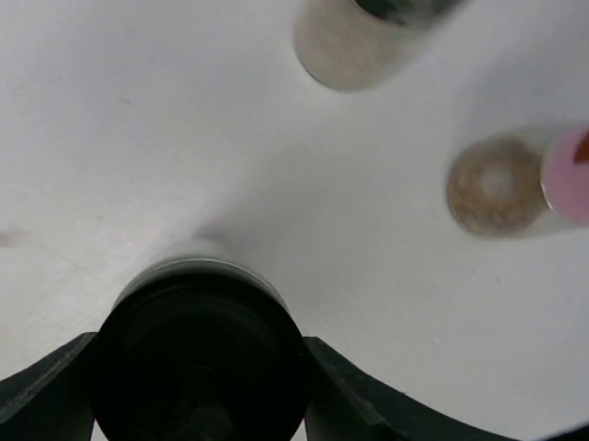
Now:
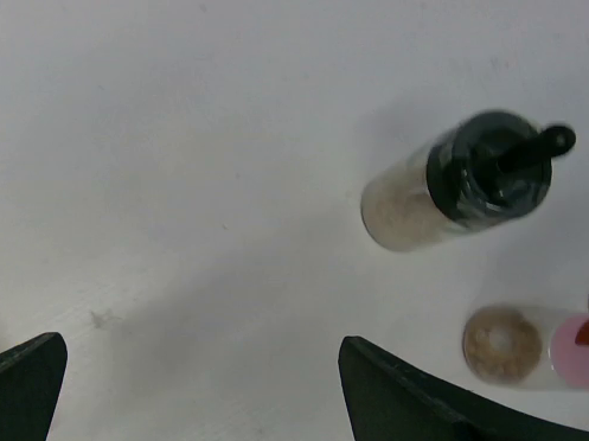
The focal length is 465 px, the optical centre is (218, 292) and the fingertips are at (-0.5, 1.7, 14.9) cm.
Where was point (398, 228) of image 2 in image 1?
[341, 56]
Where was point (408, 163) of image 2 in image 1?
out of view
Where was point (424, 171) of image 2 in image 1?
out of view
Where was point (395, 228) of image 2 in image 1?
[337, 57]
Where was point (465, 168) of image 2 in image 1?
out of view
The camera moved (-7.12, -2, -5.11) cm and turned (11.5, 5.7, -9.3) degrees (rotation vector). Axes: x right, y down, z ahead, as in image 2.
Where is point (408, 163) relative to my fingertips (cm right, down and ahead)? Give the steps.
Match in image 1: out of view, so can't triangulate
Depth ≈ 28.6 cm
Right of the camera = (x - centre x) · depth / focal length = (408 - 218) · 28.6 / 465 = 11.7 cm
Down from the camera = (y - centre y) · depth / focal length = (163 - 292) · 28.6 / 465 = -7.9 cm
From the fingertips = (right, down, depth) - fingertips = (11.7, -7.9, 28.6) - (-0.5, 1.7, 14.9) = (12.2, -9.6, 13.7) cm
Between the fingers? no
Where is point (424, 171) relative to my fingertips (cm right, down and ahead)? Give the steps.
Match in image 1: out of view, so can't triangulate
Depth ≈ 25.8 cm
Right of the camera = (x - centre x) · depth / focal length = (424 - 218) · 25.8 / 465 = 11.4 cm
Down from the camera = (y - centre y) · depth / focal length = (171 - 292) · 25.8 / 465 = -6.7 cm
From the fingertips = (right, down, depth) - fingertips = (11.4, -6.7, 25.8) - (-0.5, 1.7, 14.9) = (11.9, -8.4, 10.9) cm
Between the fingers? no
